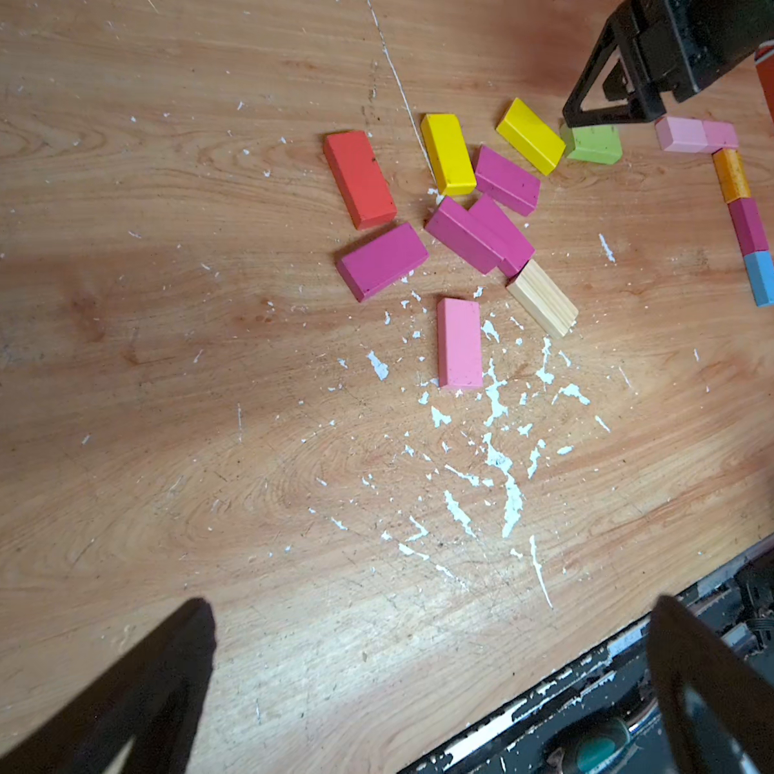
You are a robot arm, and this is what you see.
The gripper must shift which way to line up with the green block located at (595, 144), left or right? right
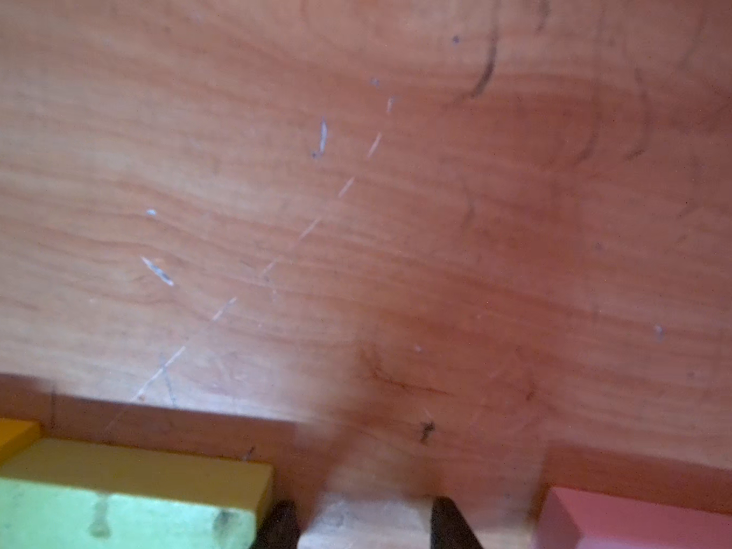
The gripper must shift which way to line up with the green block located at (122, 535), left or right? left
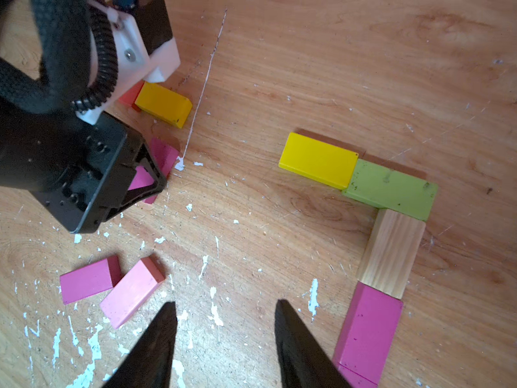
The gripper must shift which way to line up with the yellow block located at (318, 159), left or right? right
